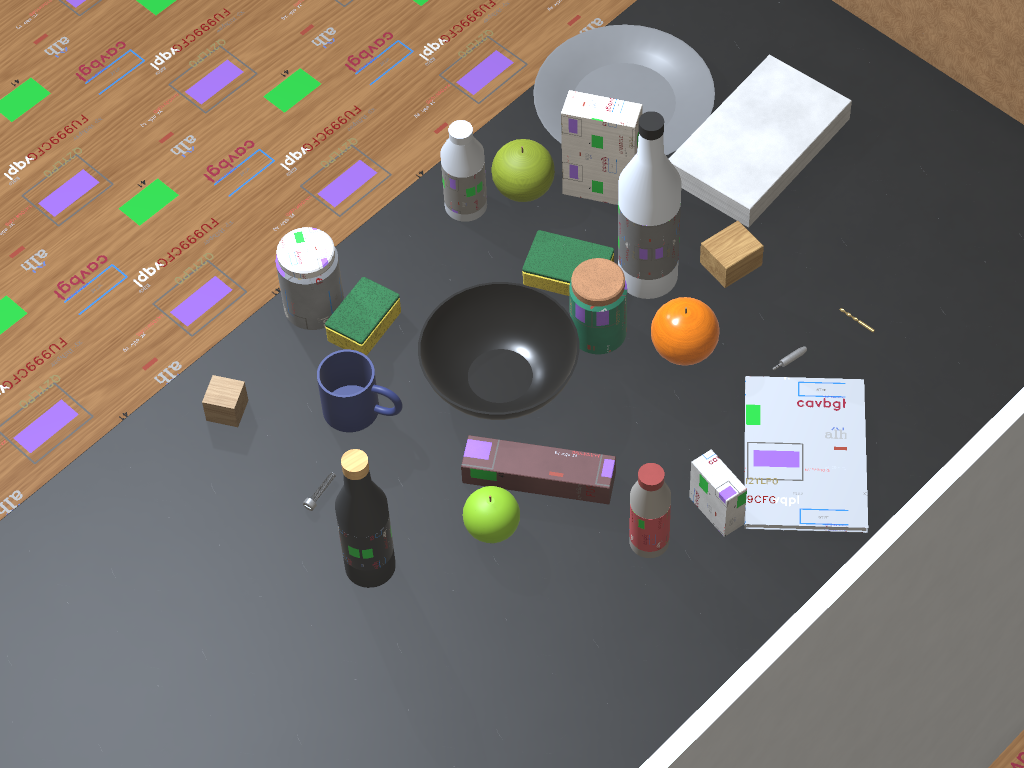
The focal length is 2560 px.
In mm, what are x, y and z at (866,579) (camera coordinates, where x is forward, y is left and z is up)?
(2602, -360, -198)

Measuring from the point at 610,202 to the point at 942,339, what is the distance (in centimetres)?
46.3

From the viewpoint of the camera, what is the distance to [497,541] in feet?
9.864

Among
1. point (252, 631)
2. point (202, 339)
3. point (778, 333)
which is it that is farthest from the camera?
point (202, 339)

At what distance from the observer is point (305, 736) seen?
2.897 m

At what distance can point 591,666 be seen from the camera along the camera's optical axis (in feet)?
9.634

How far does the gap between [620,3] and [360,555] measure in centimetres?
180.0

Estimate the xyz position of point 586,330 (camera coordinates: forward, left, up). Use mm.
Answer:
(3136, -91, 65)

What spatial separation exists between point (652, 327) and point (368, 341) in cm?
35.1

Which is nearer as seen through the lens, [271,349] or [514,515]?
[514,515]

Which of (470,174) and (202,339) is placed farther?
(202,339)

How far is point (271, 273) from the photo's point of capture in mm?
4172

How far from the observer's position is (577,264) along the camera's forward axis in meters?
3.216

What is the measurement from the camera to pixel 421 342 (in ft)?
10.236

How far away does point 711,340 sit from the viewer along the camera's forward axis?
312.2cm

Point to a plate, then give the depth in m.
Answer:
(629, 76), 3.427 m

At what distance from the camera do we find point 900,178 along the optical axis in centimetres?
332.1

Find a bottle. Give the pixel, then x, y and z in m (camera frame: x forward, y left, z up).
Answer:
(463,173), at (3.221, 0.061, 0.265)

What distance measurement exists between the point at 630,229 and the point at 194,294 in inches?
48.24
